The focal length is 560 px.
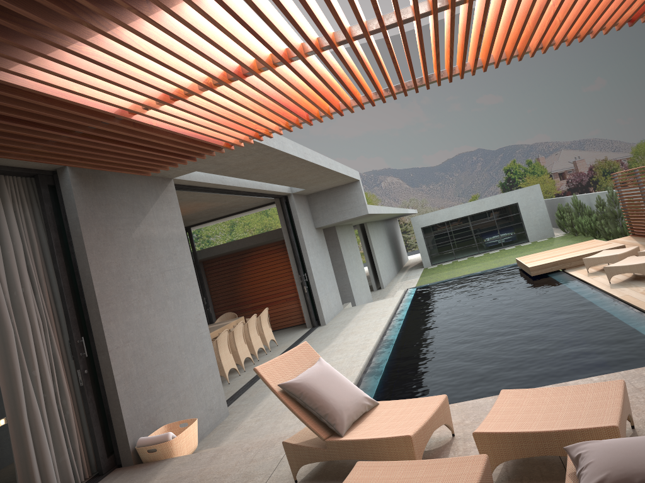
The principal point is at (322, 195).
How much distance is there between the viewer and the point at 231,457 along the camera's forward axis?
188 inches

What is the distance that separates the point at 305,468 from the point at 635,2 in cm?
453

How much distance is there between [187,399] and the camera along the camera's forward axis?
6.50m

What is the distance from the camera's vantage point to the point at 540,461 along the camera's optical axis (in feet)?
10.8

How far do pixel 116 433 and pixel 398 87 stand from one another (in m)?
4.30

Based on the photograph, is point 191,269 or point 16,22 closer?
point 16,22

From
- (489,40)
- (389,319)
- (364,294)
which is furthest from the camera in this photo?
(364,294)

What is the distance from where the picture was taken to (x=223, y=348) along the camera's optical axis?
9481mm

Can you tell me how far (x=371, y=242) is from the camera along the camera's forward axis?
24.3 metres

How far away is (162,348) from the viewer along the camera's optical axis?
6290 mm

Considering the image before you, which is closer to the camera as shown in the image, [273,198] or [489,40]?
[489,40]

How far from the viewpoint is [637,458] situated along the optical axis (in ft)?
7.09

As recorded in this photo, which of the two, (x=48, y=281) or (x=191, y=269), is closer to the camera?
(x=48, y=281)

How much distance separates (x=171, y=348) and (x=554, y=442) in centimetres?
462

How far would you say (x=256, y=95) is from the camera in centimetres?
438

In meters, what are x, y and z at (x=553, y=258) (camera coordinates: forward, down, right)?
(12.57, 1.45, 5.21)

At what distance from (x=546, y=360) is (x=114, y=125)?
16.8 feet

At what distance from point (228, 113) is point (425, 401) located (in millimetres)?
2737

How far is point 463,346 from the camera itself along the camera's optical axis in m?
7.76

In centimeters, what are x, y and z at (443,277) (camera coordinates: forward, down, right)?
(2276, 336, 496)

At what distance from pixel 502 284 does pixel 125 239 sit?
8.95 m

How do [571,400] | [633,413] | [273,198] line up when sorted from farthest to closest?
1. [273,198]
2. [633,413]
3. [571,400]

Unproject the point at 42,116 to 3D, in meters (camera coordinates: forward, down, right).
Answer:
(3.58, -0.50, -1.80)
